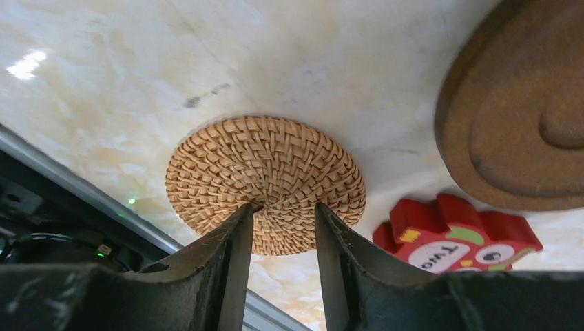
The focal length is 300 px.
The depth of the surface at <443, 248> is 5.8 in.
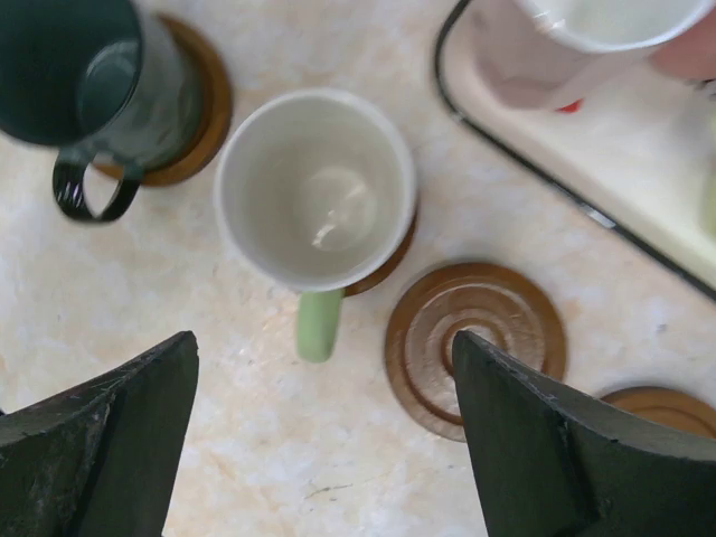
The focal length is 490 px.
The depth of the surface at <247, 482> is 12.3 in.
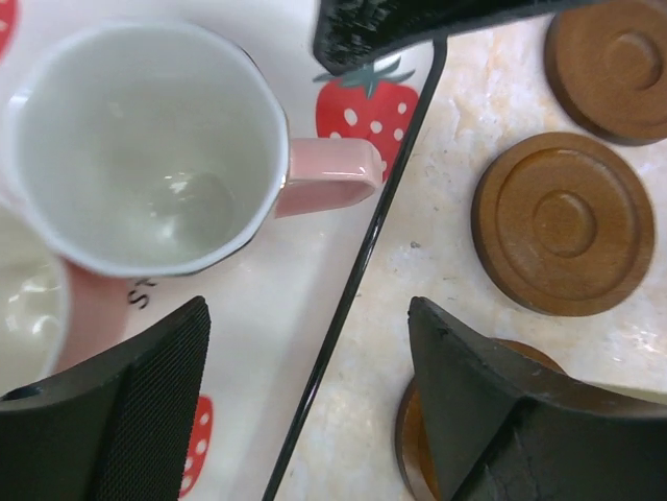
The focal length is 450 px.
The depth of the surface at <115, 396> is 2.8 in.
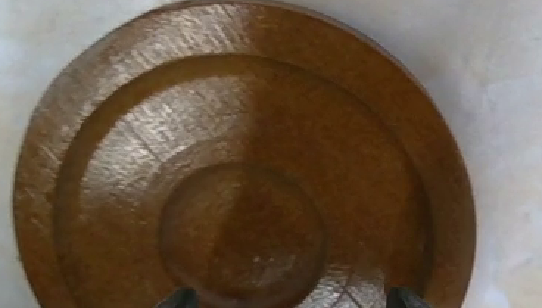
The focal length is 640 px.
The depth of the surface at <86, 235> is 6.2 in.
